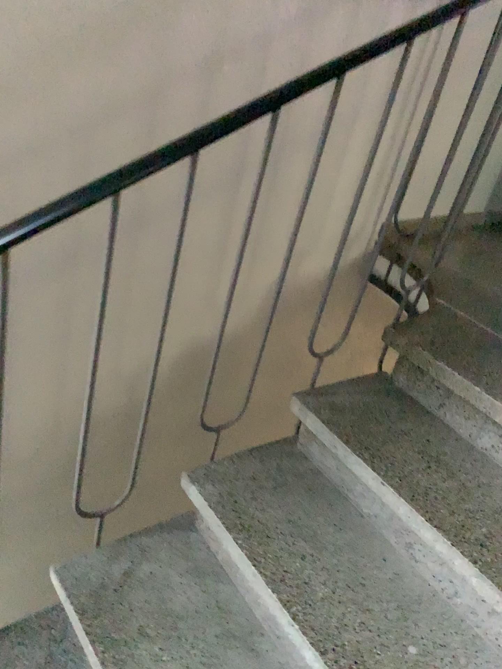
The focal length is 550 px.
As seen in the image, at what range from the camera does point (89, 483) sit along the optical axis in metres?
1.74

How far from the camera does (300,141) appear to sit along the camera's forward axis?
1.76m

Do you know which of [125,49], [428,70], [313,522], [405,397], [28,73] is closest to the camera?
[28,73]

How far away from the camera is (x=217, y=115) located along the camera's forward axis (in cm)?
142

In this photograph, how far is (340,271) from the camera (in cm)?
219

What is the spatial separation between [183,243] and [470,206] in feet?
4.11

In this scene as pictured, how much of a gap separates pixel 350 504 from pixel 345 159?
3.67 ft

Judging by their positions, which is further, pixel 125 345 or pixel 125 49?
pixel 125 345

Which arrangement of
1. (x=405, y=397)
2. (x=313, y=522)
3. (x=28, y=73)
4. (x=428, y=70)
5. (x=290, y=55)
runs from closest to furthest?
(x=28, y=73) → (x=313, y=522) → (x=290, y=55) → (x=405, y=397) → (x=428, y=70)

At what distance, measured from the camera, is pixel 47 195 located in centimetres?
119

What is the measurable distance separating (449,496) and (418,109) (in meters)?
1.50

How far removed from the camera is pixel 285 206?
6.03 ft

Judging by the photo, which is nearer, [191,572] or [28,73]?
[28,73]

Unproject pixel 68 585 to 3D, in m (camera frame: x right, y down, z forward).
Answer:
(-0.40, 0.57, 1.23)

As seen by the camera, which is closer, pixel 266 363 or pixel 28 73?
pixel 28 73

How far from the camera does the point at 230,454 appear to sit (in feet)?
5.00

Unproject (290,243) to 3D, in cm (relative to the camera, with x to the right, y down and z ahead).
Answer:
(11, -24, 158)

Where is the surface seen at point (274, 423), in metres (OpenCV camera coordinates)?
(0.10, 0.41, 2.37)

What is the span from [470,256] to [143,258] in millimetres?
1361

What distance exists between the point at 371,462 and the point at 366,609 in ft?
1.03

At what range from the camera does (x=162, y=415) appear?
1.91 metres

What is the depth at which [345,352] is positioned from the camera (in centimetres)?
264

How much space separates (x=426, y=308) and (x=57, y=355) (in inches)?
49.7
